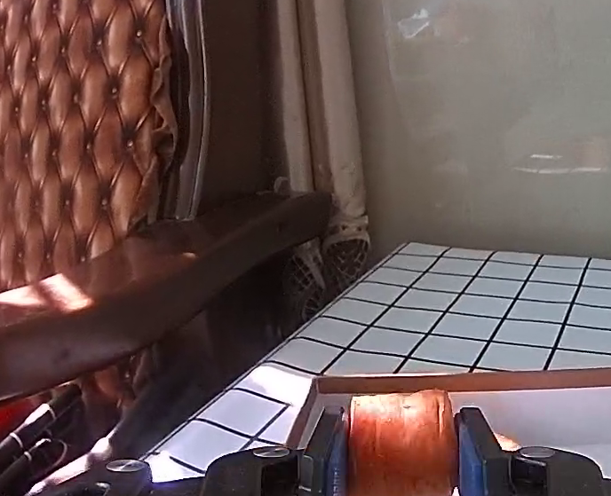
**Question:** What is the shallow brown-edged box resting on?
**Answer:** The white surface with black grid lines.

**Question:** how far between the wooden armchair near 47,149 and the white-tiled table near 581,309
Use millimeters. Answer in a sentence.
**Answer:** The wooden armchair near 47,149 and the white-tiled table near 581,309 sit about 541 millimeters from each other.

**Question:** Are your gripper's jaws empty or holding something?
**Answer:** They are holding something orange.

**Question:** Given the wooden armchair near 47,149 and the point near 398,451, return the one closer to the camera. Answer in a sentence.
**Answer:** Checking the wooden armchair near 47,149 against the point near 398,451, the one with less depth is the point near 398,451.

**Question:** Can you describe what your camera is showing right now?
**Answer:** My gripper is holding a rough orange object above a shallow box on a white surface with a black grid, beside a dark wooden armrest, tufted brown upholstery and a curtain.

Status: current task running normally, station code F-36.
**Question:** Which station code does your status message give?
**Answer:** The station code is F-36.

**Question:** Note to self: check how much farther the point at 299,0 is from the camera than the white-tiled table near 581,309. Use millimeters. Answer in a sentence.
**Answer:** The additional distance from the camera to the point at 299,0, beyond the white-tiled table near 581,309, is 174 millimeters.

